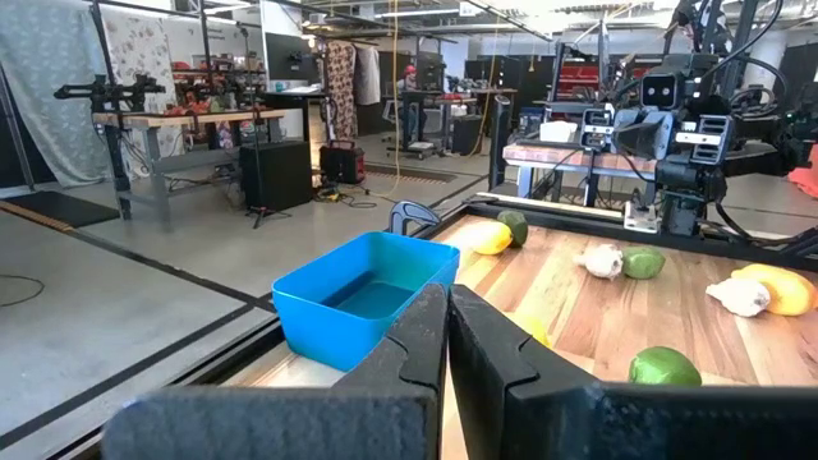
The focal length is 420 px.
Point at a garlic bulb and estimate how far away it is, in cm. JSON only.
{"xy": [743, 294], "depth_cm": 45.4}
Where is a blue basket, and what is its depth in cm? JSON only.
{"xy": [341, 298], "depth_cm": 47.9}
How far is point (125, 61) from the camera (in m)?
3.852
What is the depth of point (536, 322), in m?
0.403
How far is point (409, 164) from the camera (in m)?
5.531
